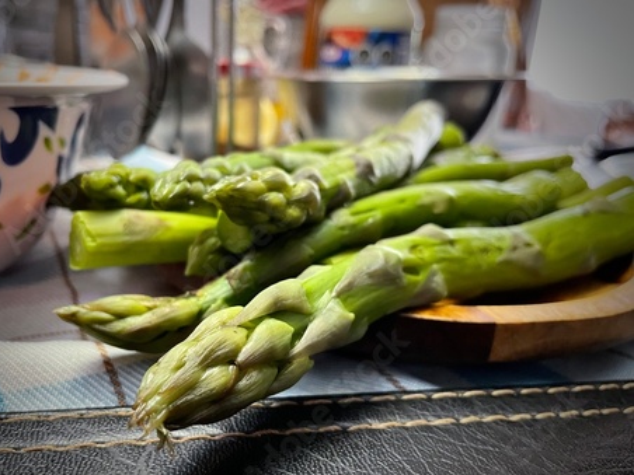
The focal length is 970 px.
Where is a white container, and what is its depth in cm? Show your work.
Position in the image: (471, 41)
Edge pixels: (429, 38), (514, 45)
Size in pixels = √((514 − 429)² + (45 − 38)²) = 85 px
Real size ≈ 7.4 cm
Depth = focal length × real size / size in pixels = 970 × 7.4 / 85 = 84.4 cm
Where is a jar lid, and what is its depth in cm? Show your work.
Position in the image: (471, 18)
Edge pixels: (435, 18), (508, 18)
Size in pixels = 508 − 435 = 73 px
Real size ≈ 6.4 cm
Depth = focal length × real size / size in pixels = 970 × 6.4 / 73 = 85.0 cm
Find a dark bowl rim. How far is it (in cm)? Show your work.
Position in the image: (390, 74)
Edge pixels: (270, 74), (522, 74)
Size in pixels = 522 − 270 = 252 px
Real size ≈ 19.4 cm
Depth = focal length × real size / size in pixels = 970 × 19.4 / 252 = 74.7 cm
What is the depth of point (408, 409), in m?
0.436
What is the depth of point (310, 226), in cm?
47.1
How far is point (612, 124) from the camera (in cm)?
84.0
